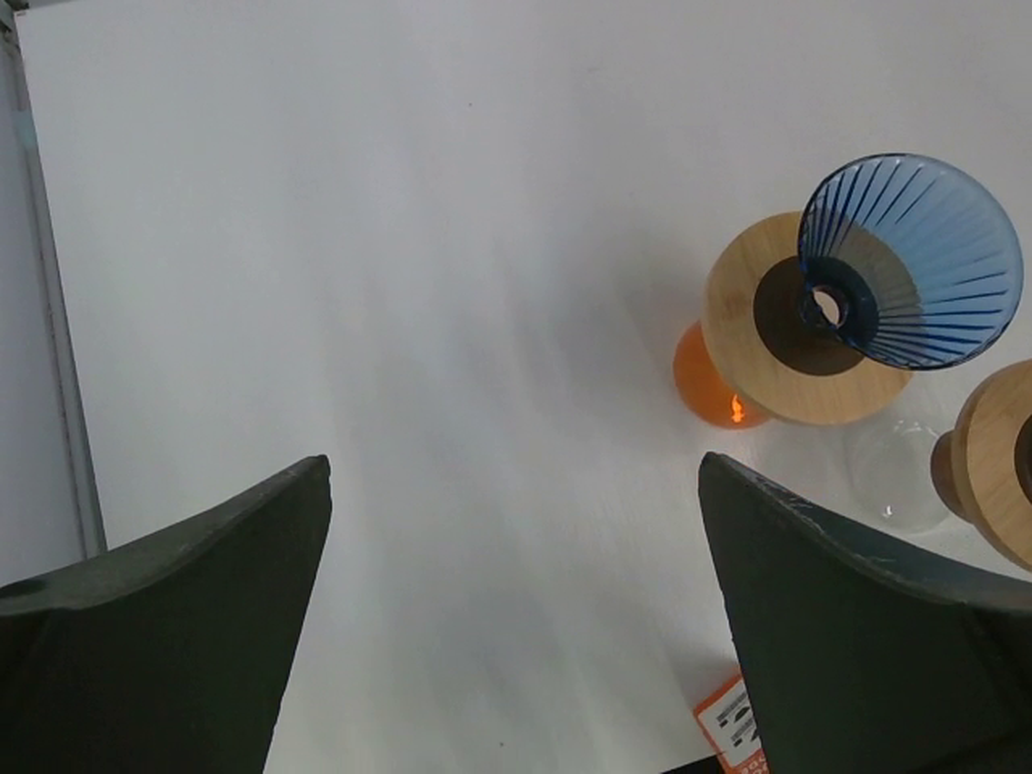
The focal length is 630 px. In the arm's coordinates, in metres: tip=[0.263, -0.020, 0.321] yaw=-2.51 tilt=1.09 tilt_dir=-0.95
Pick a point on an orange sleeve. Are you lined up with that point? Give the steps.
Orange sleeve: pixel (729, 723)
Going straight down, the gripper lands at: (516, 508)
Offset right in the picture ≈ 0.147 m
Offset up in the picture ≈ -0.150 m
Picture right, in the arm's axes = (cos(yaw), sin(yaw)) = (cos(-2.51), sin(-2.51)) = (-0.807, -0.590)
Picture up, in the arm's axes = (-sin(yaw), cos(yaw)) = (0.590, -0.807)
Move = offset right × picture right + offset up × picture up = 0.147 × (-0.807, -0.590) + (-0.150) × (0.590, -0.807) = (-0.207, 0.034) m
Target = tip + move = (0.263, -0.020) + (-0.207, 0.034) = (0.056, 0.014) m
Length of the move = √((-0.207)² + 0.034²) = 0.210 m
Lined up (within 0.02 m)? 0.210 ≥ 0.02, so no
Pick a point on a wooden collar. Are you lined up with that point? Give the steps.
Wooden collar: pixel (998, 460)
Going straight down, the gripper lands at: (516, 508)
Offset right in the picture ≈ 0.251 m
Offset up in the picture ≈ 0.017 m
Picture right, in the arm's axes = (cos(yaw), sin(yaw)) = (cos(-2.51), sin(-2.51)) = (-0.807, -0.590)
Picture up, in the arm's axes = (-sin(yaw), cos(yaw)) = (0.590, -0.807)
Move = offset right × picture right + offset up × picture up = 0.251 × (-0.807, -0.590) + 0.017 × (0.590, -0.807) = (-0.193, -0.162) m
Target = tip + move = (0.263, -0.020) + (-0.193, -0.162) = (0.070, -0.182) m
Length of the move = √((-0.193)² + (-0.162)²) = 0.252 m
Lined up (within 0.02 m)? 0.252 ≥ 0.02, so no
